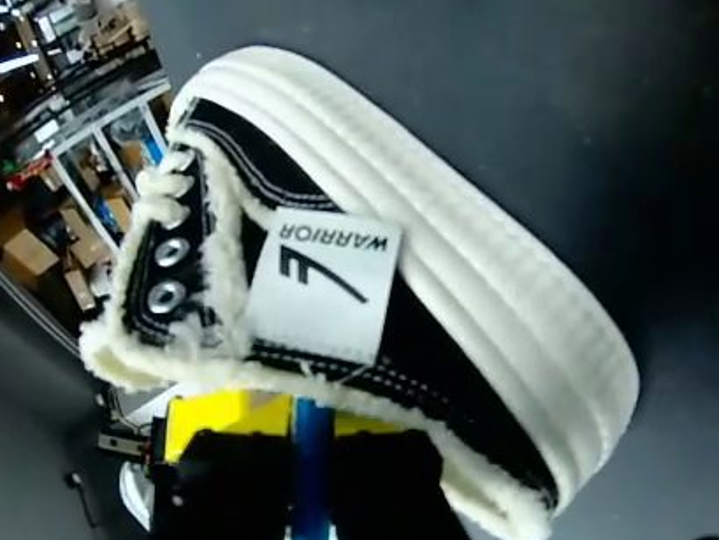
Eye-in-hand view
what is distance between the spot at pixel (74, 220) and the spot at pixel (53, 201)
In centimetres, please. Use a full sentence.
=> Measured point to point, the spot at pixel (74, 220) and the spot at pixel (53, 201) are 22.5 cm apart.
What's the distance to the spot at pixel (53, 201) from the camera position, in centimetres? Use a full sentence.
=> The spot at pixel (53, 201) has a depth from the camera of 191.0 cm.
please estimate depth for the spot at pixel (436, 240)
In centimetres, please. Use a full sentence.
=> The range from the camera to the spot at pixel (436, 240) is 9.1 cm.
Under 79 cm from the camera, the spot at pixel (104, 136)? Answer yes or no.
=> No.
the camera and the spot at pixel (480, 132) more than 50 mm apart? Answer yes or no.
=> Yes.
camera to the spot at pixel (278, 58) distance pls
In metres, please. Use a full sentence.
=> Looking through the camera, the spot at pixel (278, 58) is about 0.131 m away.
